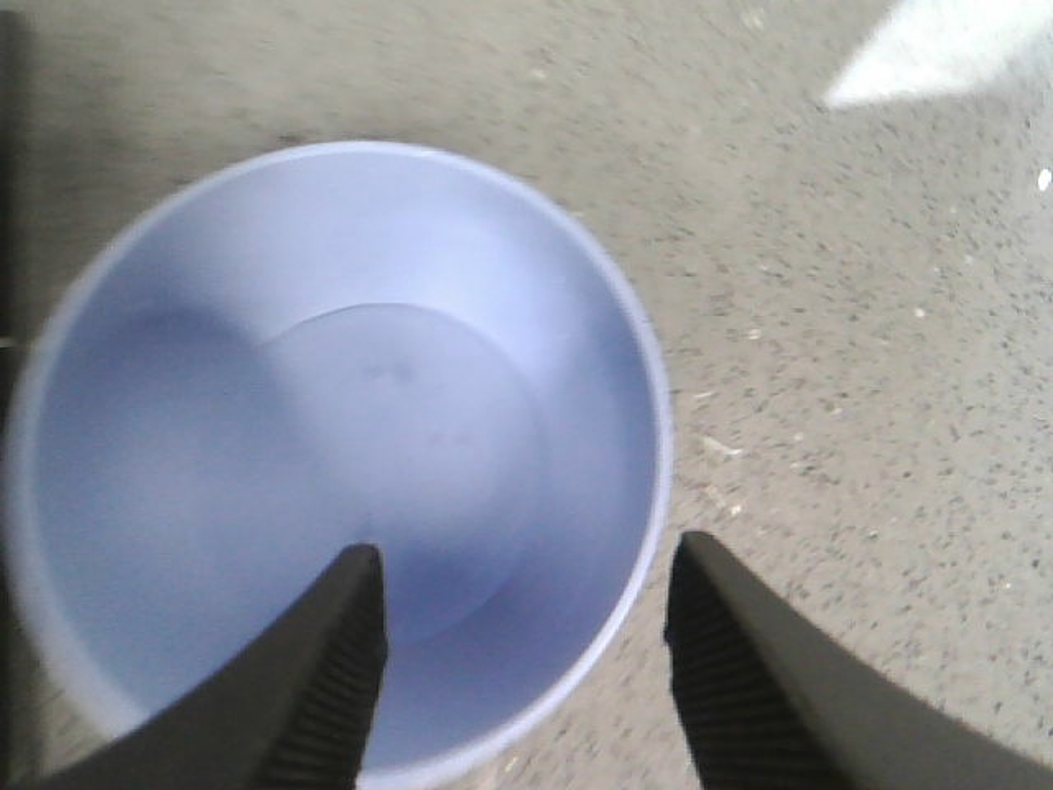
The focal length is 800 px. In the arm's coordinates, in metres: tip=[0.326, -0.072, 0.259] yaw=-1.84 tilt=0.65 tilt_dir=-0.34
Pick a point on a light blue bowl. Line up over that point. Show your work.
Light blue bowl: at (349, 341)
Going straight down, the gripper lands at: (515, 608)
Error right in the picture ≈ -0.050 m
Error up in the picture ≈ 0.084 m
Picture right, in the arm's axes = (cos(yaw), sin(yaw)) = (cos(-1.84), sin(-1.84)) = (-0.266, -0.964)
Picture up, in the arm's axes = (-sin(yaw), cos(yaw)) = (0.964, -0.266)
Move = error right * picture right + error up * picture up = -0.050 * (-0.266, -0.964) + 0.084 * (0.964, -0.266) = (0.094, 0.026) m
New position = tip + move = (0.326, -0.072) + (0.094, 0.026) = (0.420, -0.046) m
Distance to move = sqrt(0.094^2 + 0.026^2) = 0.098 m
Lined up already (within 0.02 m)? 0.098 >= 0.02, so no
